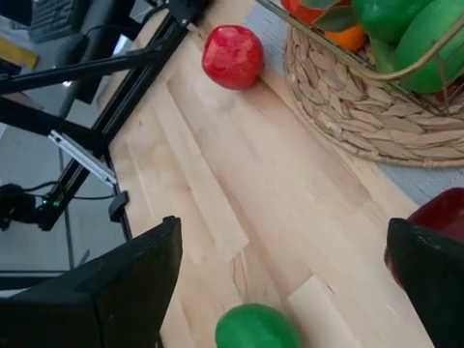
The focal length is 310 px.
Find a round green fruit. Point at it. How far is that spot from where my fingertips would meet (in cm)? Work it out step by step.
Where the fingertips would meet: pixel (290, 230), depth ≈ 10.9 cm
Round green fruit: pixel (253, 327), depth ≈ 27.5 cm
Forward = object depth - fingertip depth = 27.5 - 10.9 = 16.6 cm
Right of the fingertips ≈ -1.6 cm
Down from the fingertips ≈ 11.4 cm
Straight-line distance = √(forward² + right² + down²) = √(16.6² + (-1.6)² + 11.4²) = 20.2 cm
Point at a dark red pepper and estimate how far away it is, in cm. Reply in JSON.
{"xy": [461, 216], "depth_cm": 19.9}
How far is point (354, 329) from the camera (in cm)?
27.3
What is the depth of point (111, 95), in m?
0.715
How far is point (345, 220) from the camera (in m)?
0.303
